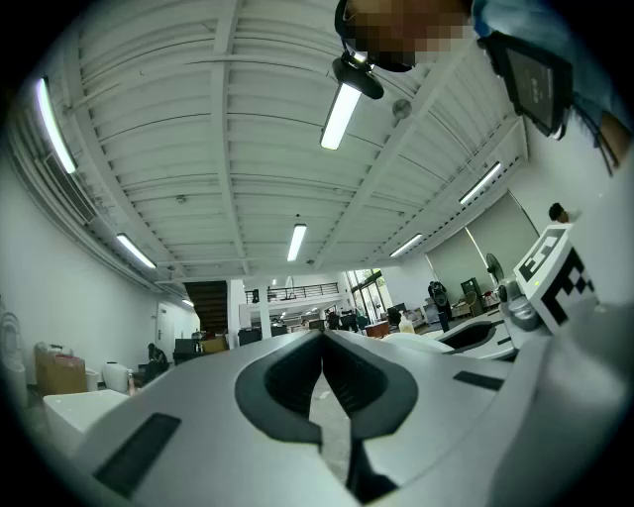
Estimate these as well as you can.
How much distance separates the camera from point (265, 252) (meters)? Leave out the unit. 3.47
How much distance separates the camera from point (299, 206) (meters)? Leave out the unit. 2.41
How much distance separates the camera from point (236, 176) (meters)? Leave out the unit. 1.66
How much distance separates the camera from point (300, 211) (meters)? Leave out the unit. 2.52
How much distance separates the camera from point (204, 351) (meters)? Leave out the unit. 2.58
